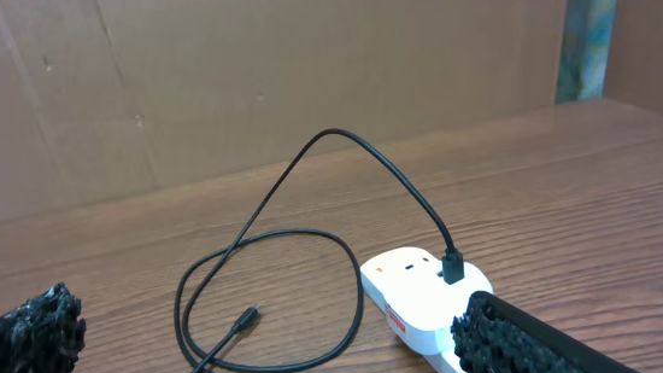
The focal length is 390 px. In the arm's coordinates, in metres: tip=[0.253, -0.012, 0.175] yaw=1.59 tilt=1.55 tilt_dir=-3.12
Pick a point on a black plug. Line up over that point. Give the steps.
Black plug: at (452, 260)
Going straight down, the gripper lands: below the picture
Offset right in the picture: about 0.094 m
Offset up in the picture: about 0.133 m
Picture right, in the arm's axes = (cos(yaw), sin(yaw)) = (cos(1.59), sin(1.59)) = (-0.019, 1.000)
Picture up, in the arm's axes = (-sin(yaw), cos(yaw)) = (-1.000, -0.019)
Move = offset right * picture right + offset up * picture up = 0.094 * (-0.019, 1.000) + 0.133 * (-1.000, -0.019) = (-0.135, 0.091) m
Target = tip + move = (0.253, -0.012) + (-0.135, 0.091) = (0.118, 0.079) m
Length of the move = sqrt((-0.135)^2 + 0.091^2) = 0.163 m
Lined up before moving (within 0.02 m)? 0.163 >= 0.02, so no
